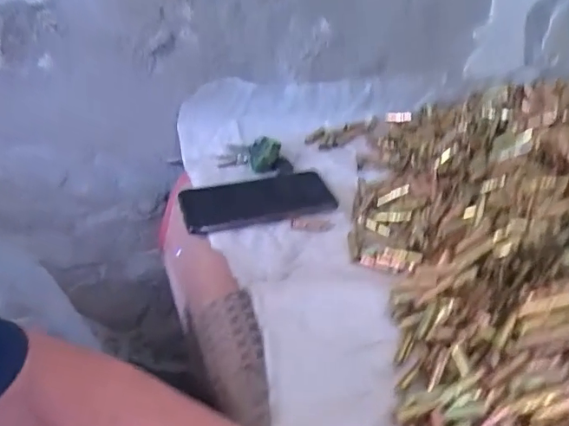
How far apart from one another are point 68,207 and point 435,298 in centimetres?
48.7

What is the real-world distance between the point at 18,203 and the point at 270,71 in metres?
0.362

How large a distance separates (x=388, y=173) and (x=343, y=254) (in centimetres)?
15.5

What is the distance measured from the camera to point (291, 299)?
427mm

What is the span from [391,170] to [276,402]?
0.354 metres

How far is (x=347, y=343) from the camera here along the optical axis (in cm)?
40.0

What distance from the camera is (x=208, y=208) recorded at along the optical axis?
540 millimetres

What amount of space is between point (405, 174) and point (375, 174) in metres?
0.035

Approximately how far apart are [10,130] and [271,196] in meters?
0.321

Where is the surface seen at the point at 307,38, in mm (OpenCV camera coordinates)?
(30, -226, 653)

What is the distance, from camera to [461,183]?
0.521 metres

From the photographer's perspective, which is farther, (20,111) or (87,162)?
(87,162)

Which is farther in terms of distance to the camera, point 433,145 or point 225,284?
point 433,145

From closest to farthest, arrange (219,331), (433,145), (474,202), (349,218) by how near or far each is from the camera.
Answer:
(219,331) → (474,202) → (349,218) → (433,145)

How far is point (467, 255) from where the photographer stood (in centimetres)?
43.7

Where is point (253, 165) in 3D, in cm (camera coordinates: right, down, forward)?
(-3.8, -5.8, 61.7)

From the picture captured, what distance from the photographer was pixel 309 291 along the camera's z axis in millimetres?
437

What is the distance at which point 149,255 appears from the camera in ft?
2.409

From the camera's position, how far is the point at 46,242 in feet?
2.244

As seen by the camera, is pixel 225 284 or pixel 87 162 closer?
pixel 225 284

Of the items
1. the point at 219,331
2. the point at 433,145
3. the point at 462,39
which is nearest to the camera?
the point at 219,331

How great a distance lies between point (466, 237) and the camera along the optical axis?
0.451m

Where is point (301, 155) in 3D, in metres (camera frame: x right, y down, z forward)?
(0.022, -0.075, 0.653)
